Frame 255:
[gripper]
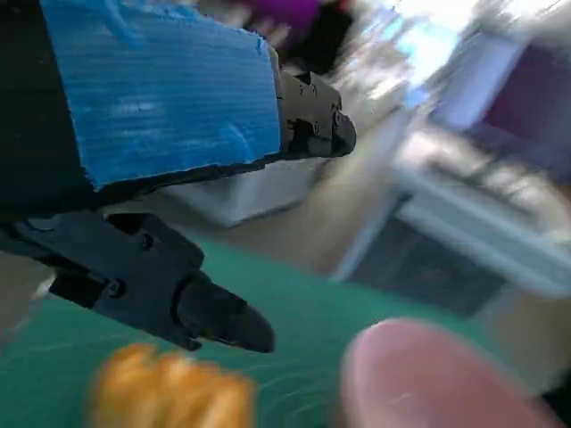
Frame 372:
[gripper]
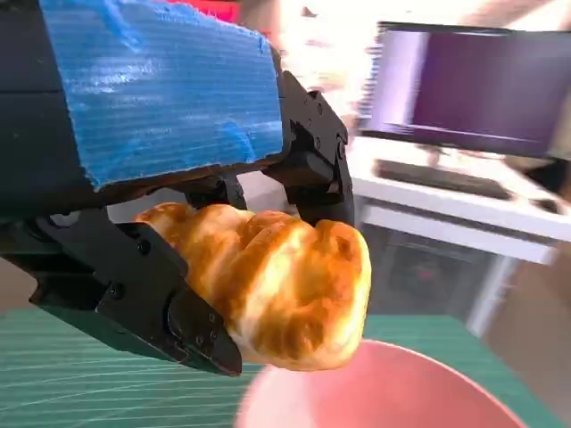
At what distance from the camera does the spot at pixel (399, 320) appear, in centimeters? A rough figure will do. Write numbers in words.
Forty-nine centimetres
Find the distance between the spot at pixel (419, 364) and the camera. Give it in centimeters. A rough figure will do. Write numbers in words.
Twenty-nine centimetres
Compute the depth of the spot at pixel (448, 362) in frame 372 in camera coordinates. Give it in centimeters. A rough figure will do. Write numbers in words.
Forty-two centimetres
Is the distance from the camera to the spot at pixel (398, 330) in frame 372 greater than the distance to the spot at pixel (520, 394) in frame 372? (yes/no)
Yes
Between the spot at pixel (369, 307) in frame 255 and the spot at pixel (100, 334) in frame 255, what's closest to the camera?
The spot at pixel (100, 334) in frame 255
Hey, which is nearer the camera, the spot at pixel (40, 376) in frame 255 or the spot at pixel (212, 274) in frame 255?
The spot at pixel (40, 376) in frame 255
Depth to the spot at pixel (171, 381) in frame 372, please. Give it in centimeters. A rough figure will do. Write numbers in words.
Thirty-four centimetres
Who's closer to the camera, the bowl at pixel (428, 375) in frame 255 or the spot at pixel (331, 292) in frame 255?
The bowl at pixel (428, 375) in frame 255
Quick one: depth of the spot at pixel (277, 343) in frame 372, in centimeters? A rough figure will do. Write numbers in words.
Ten centimetres
